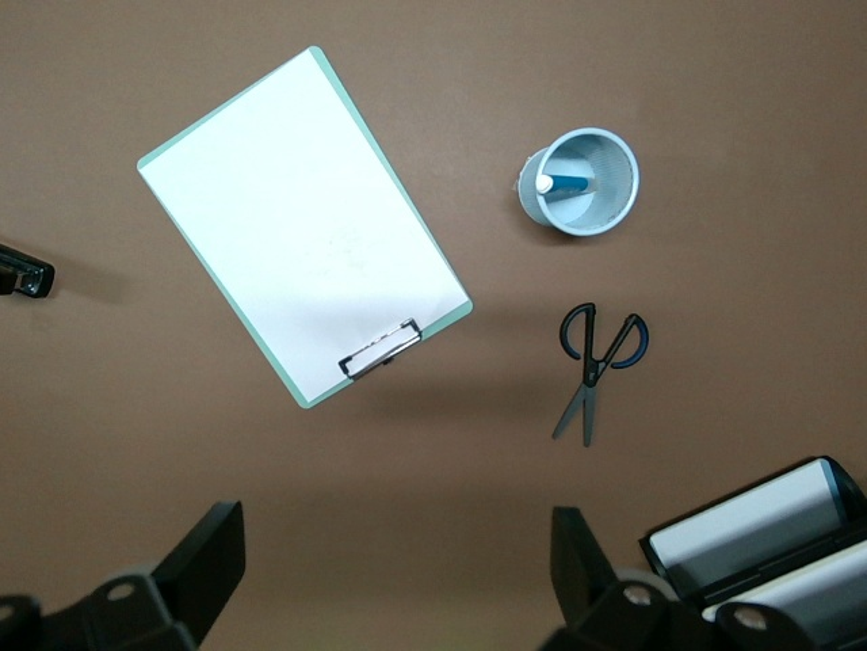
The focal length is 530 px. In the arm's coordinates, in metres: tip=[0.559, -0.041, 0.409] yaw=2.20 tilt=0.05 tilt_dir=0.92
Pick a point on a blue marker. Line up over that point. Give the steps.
Blue marker: pixel (569, 179)
Going straight down, the gripper lands at: (417, 321)
Error right in the picture: about 0.145 m
Error up in the picture: about 0.141 m
Picture right, in the arm's axes = (cos(yaw), sin(yaw)) = (cos(2.20), sin(2.20)) = (-0.589, 0.808)
Picture up, in the arm's axes = (-sin(yaw), cos(yaw)) = (-0.808, -0.589)
Move = error right * picture right + error up * picture up = 0.145 * (-0.589, 0.808) + 0.141 * (-0.808, -0.589) = (-0.199, 0.034) m
Goal = tip + move = (0.559, -0.041) + (-0.199, 0.034) = (0.360, -0.007) m
Length of the move = sqrt((-0.199)^2 + 0.034^2) = 0.202 m
Lined up before moving (within 0.02 m)? 0.202 >= 0.02, so no
